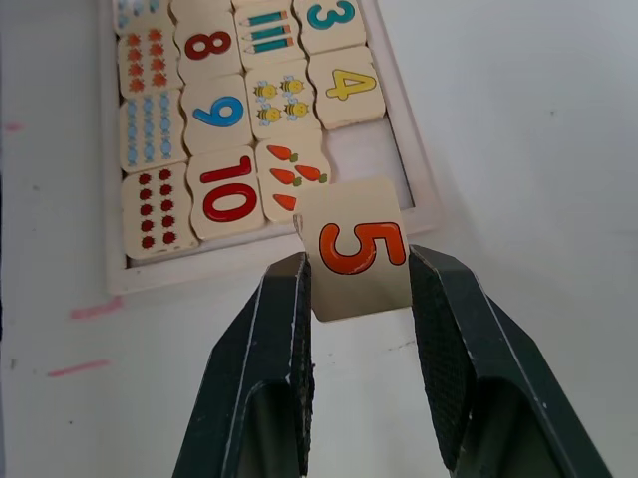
[request] After flipping this image so left swaps with right, is the tile near column 222, row 178 on the left or right?
[A] left
[B] right
[reply] [B]
[request] If this image were split down the middle into two tiles, which tile would lack the tile near column 222, row 178, right or left?
[A] left
[B] right
[reply] [B]
